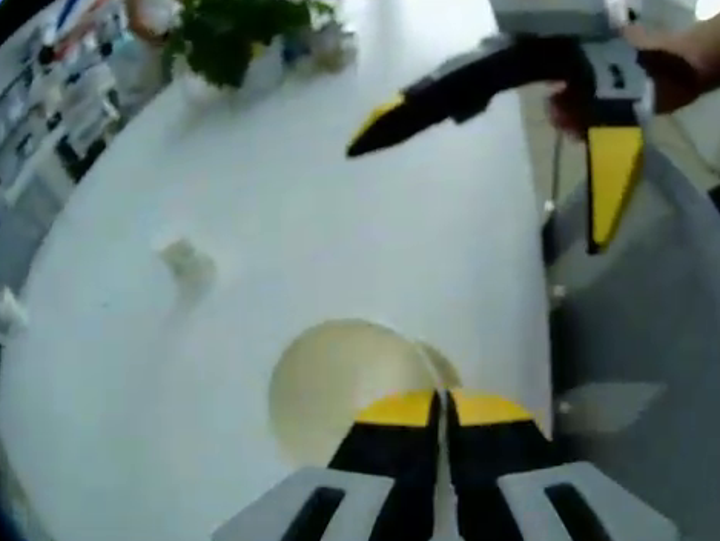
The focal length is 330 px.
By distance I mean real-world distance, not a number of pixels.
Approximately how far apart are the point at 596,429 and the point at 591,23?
11.58 inches

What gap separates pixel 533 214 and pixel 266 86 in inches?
25.30

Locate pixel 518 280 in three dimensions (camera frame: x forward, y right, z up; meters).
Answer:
(0.299, 0.157, -0.011)

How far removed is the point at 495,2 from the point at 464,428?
0.213 m

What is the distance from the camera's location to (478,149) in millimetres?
416

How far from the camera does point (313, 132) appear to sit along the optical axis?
20.11 inches

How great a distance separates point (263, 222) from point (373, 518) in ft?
1.311

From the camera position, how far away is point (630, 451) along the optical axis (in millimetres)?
151

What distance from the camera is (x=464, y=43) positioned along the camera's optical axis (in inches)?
26.59

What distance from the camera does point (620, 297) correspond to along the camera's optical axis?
0.728 ft

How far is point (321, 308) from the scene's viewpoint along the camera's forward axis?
0.328 meters

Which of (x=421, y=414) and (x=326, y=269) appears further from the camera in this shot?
(x=326, y=269)

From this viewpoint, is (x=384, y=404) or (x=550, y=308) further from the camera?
(x=550, y=308)

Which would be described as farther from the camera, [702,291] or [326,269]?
[326,269]

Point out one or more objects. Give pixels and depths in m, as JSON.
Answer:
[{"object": "table", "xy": [370, 226], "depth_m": 0.373}, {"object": "potted green plant", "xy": [240, 26], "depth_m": 0.481}, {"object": "paper cup", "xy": [340, 395], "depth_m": 0.108}]

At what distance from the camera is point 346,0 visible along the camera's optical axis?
4.110ft

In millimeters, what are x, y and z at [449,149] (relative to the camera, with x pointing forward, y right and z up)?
(426, 121, 170)

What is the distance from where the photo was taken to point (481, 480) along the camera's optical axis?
6.0cm
